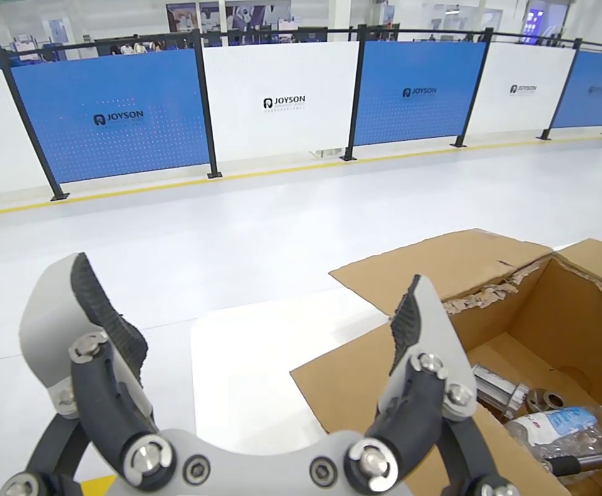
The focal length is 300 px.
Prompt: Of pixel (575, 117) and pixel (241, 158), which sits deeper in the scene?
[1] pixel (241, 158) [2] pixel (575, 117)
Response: [2] pixel (575, 117)

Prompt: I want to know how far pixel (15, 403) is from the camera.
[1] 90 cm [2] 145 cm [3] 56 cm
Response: [1] 90 cm

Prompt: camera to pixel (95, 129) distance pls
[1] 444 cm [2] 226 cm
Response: [2] 226 cm

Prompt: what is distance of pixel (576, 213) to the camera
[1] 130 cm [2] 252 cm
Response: [2] 252 cm

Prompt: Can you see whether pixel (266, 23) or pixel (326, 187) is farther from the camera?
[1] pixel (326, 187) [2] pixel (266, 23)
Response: [2] pixel (266, 23)

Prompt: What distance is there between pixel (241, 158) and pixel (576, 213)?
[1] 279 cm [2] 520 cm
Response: [1] 279 cm

